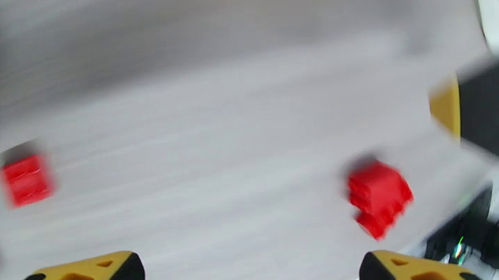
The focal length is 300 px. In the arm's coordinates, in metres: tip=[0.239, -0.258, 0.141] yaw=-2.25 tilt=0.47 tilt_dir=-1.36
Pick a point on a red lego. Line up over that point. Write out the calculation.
Red lego: pixel (27, 179)
Going straight down, the gripper lands at: (190, 176)
Offset right in the image ≈ -0.125 m
Offset up in the image ≈ 0.005 m
Image right, in the arm's axes = (cos(yaw), sin(yaw)) = (cos(-2.25), sin(-2.25)) = (-0.628, -0.778)
Image up, in the arm's axes = (-sin(yaw), cos(yaw)) = (0.778, -0.628)
Move = offset right · image right + offset up · image up = -0.125 · (-0.628, -0.778) + 0.005 · (0.778, -0.628) = (0.082, 0.094) m
Goal = tip + move = (0.239, -0.258) + (0.082, 0.094) = (0.321, -0.164) m
Length of the move = √(0.082² + 0.094²) = 0.125 m
Lined up to begin with (within 0.02 m)? 0.125 ≥ 0.02, so no
